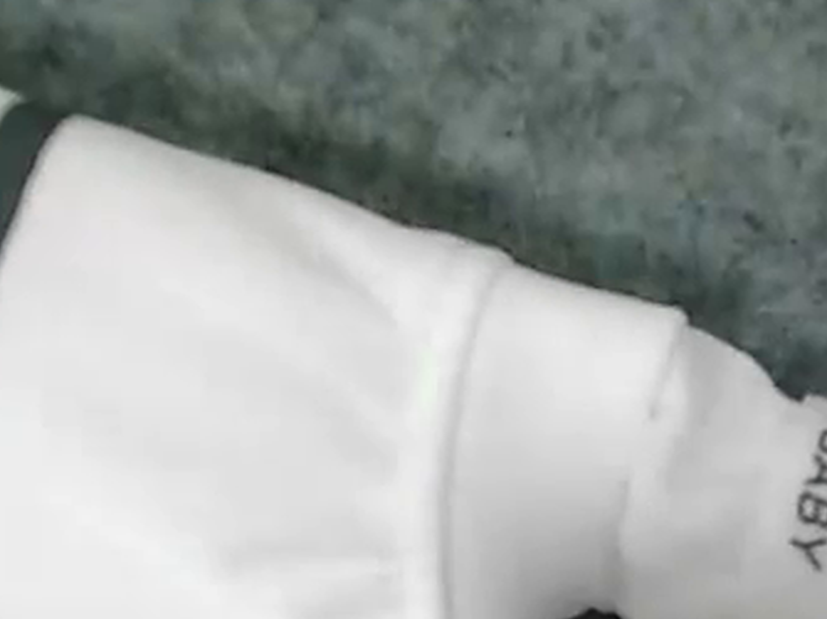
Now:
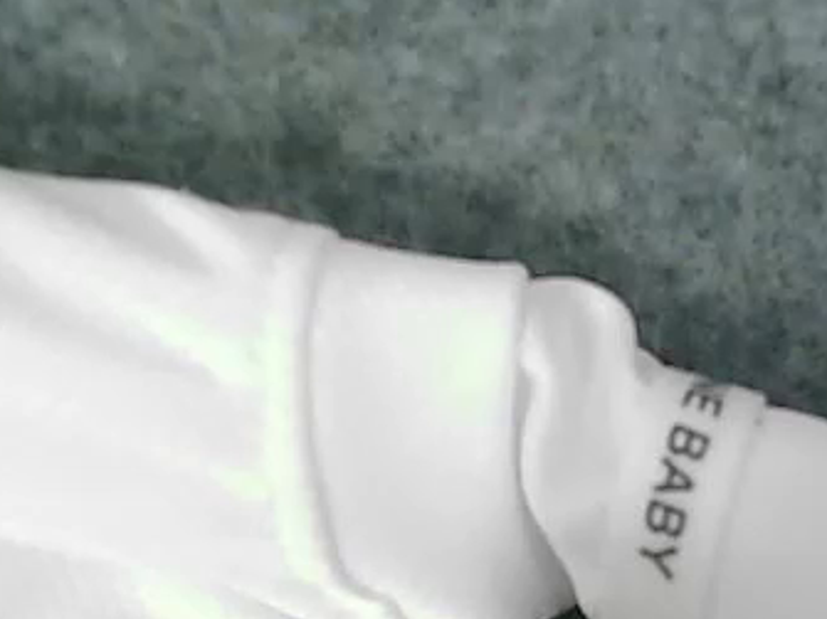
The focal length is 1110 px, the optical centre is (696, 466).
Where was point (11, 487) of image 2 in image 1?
out of view
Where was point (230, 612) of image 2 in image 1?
out of view
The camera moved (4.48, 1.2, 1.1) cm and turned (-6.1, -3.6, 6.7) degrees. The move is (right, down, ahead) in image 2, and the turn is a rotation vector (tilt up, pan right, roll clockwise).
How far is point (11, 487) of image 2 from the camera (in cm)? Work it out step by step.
Same point in image 1: out of view, so can't triangulate
Depth by eye ~ 13.0 cm
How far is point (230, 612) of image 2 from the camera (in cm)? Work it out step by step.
Same point in image 1: out of view, so can't triangulate
Depth by eye ~ 13.5 cm
